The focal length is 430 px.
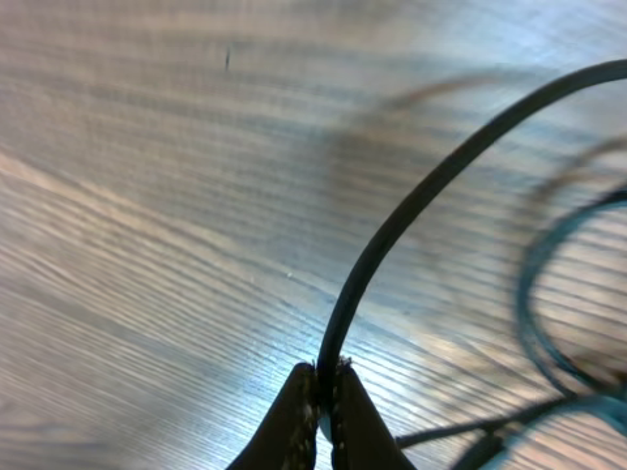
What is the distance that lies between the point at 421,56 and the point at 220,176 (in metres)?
0.103

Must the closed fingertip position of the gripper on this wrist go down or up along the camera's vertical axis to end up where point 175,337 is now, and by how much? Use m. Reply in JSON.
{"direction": "down", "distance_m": 0.022}

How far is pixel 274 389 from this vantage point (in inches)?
9.15

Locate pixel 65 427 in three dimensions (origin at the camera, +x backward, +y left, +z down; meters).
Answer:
(-0.271, 0.157, 0.122)

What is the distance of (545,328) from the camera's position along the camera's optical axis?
0.636 feet

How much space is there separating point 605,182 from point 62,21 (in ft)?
0.811

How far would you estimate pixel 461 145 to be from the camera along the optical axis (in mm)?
176

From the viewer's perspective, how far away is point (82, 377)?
0.840ft

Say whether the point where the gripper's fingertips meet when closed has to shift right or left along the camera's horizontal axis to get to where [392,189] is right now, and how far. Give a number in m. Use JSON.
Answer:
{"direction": "right", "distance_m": 0.033}

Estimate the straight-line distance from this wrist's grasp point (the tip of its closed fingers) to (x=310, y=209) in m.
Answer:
0.113

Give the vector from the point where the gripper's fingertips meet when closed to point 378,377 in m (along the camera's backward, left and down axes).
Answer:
(-0.123, -0.031, 0.040)

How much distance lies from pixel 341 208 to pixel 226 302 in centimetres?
7.9

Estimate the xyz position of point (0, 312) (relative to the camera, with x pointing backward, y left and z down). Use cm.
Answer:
(-25.2, 18.3, 4.6)

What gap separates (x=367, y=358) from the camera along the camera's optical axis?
0.708 feet

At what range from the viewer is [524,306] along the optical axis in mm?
193

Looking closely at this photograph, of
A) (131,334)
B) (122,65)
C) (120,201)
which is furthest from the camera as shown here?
(131,334)

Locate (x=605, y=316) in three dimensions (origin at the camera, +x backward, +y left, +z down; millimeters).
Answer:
(-187, -133, 37)

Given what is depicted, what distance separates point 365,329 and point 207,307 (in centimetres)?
8.3

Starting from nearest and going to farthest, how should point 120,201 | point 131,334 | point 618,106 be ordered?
point 618,106, point 120,201, point 131,334

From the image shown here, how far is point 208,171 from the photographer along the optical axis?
202 mm

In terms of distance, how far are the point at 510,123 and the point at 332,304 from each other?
115 mm

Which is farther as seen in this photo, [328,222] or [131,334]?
[131,334]

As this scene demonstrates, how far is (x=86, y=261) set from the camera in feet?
0.755

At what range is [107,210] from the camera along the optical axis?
0.218m

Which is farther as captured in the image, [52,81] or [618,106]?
[52,81]

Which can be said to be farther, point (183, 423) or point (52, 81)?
point (183, 423)

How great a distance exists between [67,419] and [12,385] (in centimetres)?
4.0
